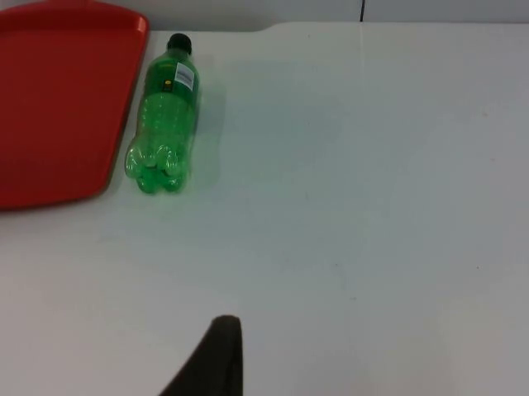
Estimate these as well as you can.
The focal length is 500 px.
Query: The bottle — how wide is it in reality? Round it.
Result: 0.06 metres
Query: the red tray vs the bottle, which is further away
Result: the red tray
